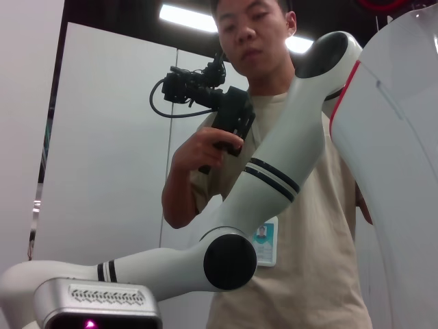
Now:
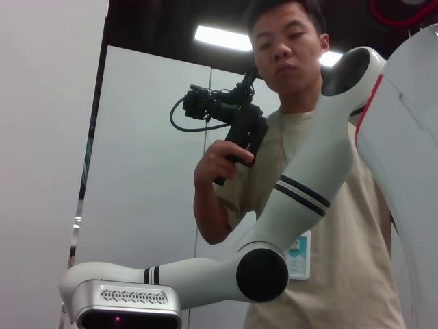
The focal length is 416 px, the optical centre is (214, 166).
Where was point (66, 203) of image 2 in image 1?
[25, 189]
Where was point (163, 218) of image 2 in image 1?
[128, 204]
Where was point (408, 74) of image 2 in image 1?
[387, 61]
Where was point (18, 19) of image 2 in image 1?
out of view
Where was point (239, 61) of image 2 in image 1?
[206, 42]
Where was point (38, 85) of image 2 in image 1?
out of view
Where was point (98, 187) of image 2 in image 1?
[58, 171]
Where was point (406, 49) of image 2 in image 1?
[385, 35]
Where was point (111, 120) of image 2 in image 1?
[72, 101]
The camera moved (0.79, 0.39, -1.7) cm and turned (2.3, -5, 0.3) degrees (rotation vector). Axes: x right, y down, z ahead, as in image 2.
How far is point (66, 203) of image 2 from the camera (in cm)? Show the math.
Match in image 1: (25, 189)
Lens distortion: small
Without the rotation = (25, 189) rotated by (-2.3, 5, -0.3) degrees = (67, 206)
Shift in y = 206 - 203 = 3 px, too small to triangulate
Estimated depth ≈ 80.6 cm
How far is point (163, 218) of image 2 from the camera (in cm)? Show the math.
Match in image 1: (128, 204)
Lens distortion: small
Without the rotation = (128, 204) rotated by (-2.3, 5, -0.3) degrees = (165, 221)
Shift in y = 221 - 218 = 3 px, too small to triangulate
Estimated depth ≈ 123.6 cm
